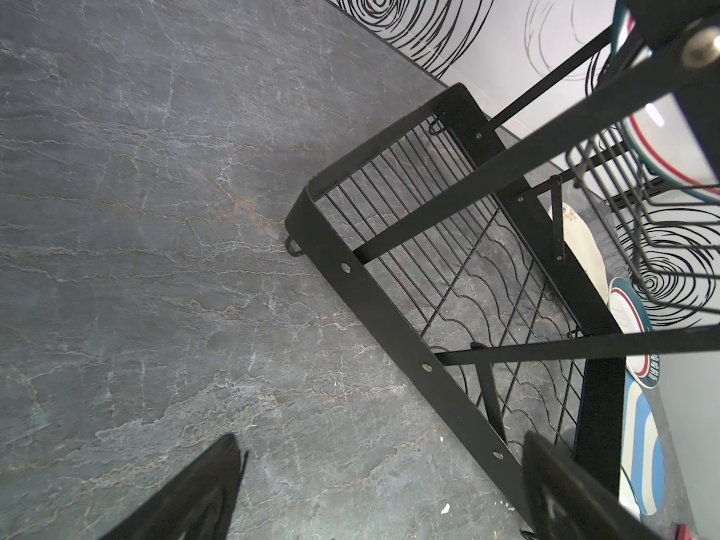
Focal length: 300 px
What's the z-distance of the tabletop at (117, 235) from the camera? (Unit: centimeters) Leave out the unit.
20.5

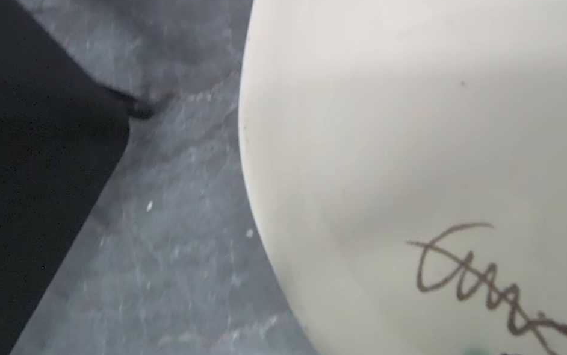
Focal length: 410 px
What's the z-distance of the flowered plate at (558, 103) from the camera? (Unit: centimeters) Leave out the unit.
9.7

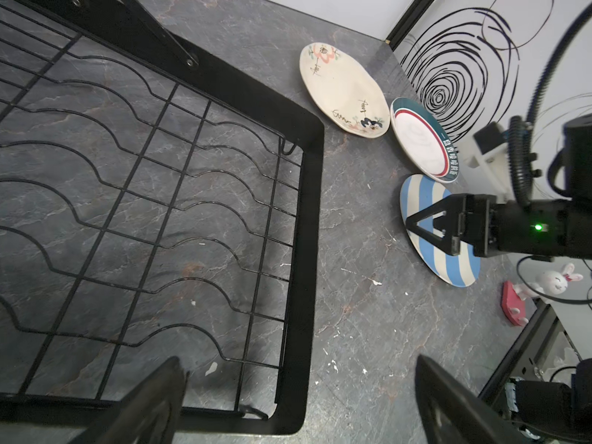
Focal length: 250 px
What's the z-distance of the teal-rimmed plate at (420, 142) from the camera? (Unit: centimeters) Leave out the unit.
53.8

